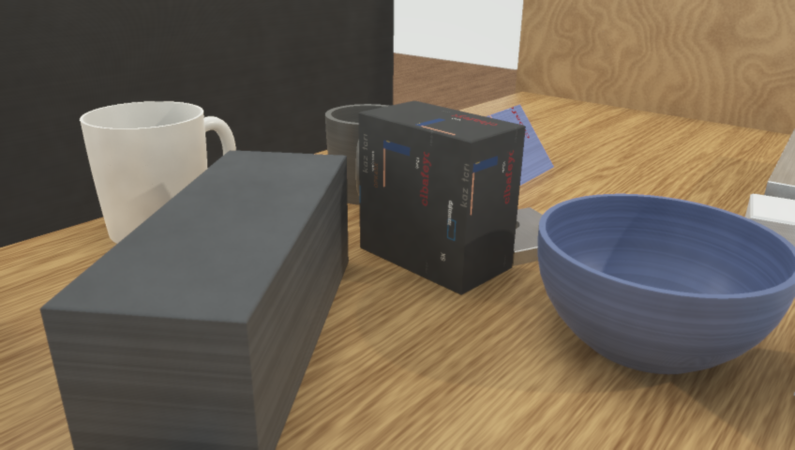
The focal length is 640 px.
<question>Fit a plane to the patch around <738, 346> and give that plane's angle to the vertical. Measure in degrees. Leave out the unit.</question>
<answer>21</answer>
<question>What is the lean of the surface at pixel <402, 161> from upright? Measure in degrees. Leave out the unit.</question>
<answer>0</answer>
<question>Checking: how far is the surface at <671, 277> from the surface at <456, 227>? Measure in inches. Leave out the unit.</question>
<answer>5</answer>
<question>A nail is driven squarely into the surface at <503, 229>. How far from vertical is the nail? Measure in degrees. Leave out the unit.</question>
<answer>90</answer>
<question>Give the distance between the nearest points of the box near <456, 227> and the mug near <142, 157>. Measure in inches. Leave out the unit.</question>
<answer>5</answer>
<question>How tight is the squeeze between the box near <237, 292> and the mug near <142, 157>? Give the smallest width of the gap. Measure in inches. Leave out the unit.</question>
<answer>2</answer>
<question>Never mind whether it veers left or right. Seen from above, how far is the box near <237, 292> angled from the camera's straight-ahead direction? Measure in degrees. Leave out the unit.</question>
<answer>6</answer>
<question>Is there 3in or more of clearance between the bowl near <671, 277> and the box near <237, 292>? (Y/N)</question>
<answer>Y</answer>
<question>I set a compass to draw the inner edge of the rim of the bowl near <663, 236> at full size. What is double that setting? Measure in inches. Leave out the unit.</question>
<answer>5</answer>
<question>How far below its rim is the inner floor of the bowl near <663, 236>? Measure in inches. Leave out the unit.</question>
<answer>2</answer>
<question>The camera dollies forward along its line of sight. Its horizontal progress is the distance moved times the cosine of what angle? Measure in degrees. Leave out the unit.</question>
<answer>23</answer>
